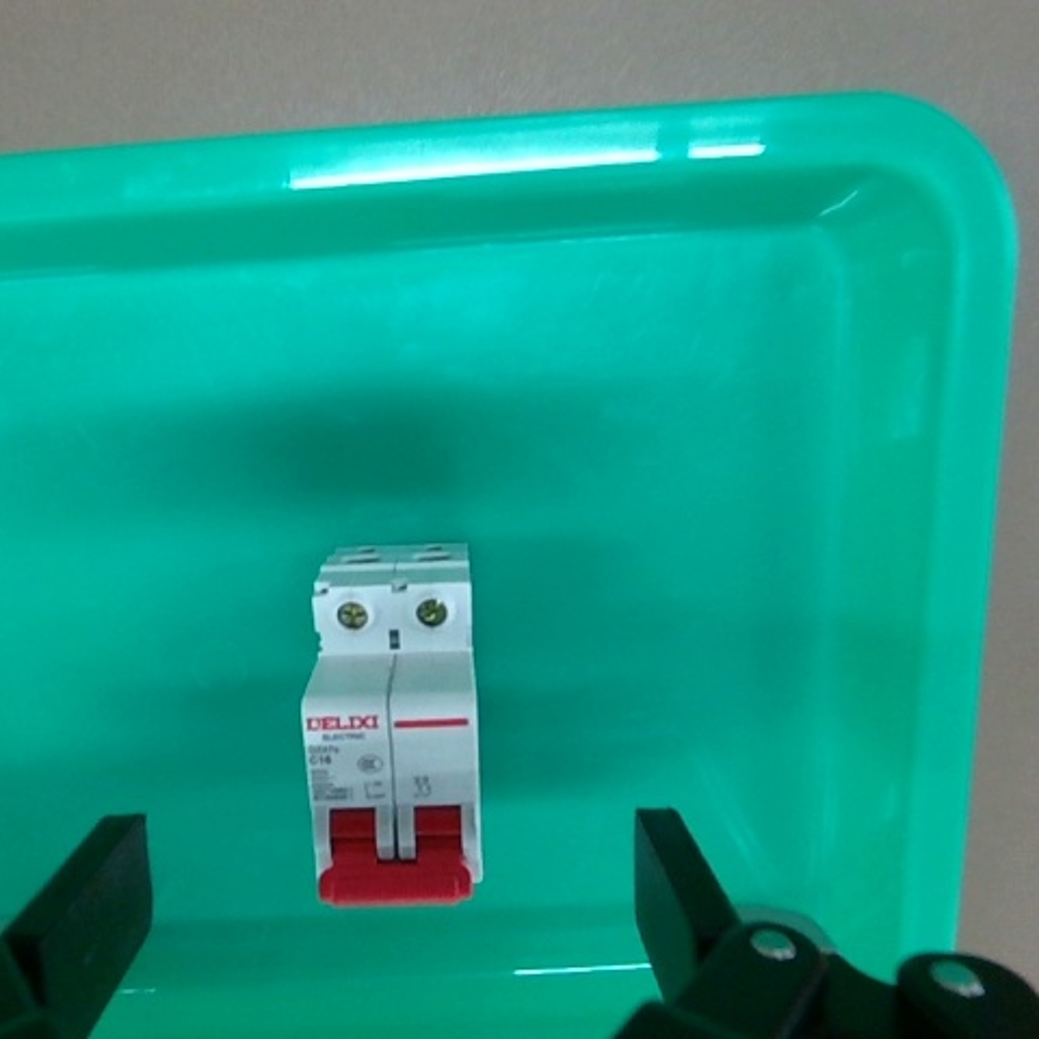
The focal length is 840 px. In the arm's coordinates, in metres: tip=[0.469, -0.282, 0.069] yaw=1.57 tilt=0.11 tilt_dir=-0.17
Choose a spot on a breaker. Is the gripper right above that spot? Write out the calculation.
Breaker: pixel (390, 724)
Going straight down, the gripper lands at: (396, 792)
Offset right in the picture ~ 0.000 m
Offset up in the picture ~ 0.015 m
Picture right, in the arm's axes = (cos(yaw), sin(yaw)) = (cos(1.57), sin(1.57)) = (0.001, 1.000)
Picture up, in the arm's axes = (-sin(yaw), cos(yaw)) = (-1.000, 0.001)
Move = offset right * picture right + offset up * picture up = 0.000 * (0.001, 1.000) + 0.015 * (-1.000, 0.001) = (-0.015, 0.000) m
Goal = tip + move = (0.469, -0.282) + (-0.015, 0.000) = (0.454, -0.282) m
Distance to move = sqrt((-0.015)**2 + 0.000**2) = 0.015 m
Lined up (within 0.02 m)? 0.015 < 0.02, so yes
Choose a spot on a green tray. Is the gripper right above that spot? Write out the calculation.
Green tray: pixel (669, 358)
Going straight down, the gripper lands at: (396, 792)
Offset right in the picture ~ 0.069 m
Offset up in the picture ~ 0.087 m
Picture right, in the arm's axes = (cos(yaw), sin(yaw)) = (cos(1.57), sin(1.57)) = (0.001, 1.000)
Picture up, in the arm's axes = (-sin(yaw), cos(yaw)) = (-1.000, 0.001)
Move = offset right * picture right + offset up * picture up = 0.069 * (0.001, 1.000) + 0.087 * (-1.000, 0.001) = (-0.087, 0.069) m
Goal = tip + move = (0.469, -0.282) + (-0.087, 0.069) = (0.382, -0.213) m
Distance to move = sqrt((-0.087)**2 + 0.069**2) = 0.111 m
Lined up (within 0.02 m)? 0.111 >= 0.02, so no
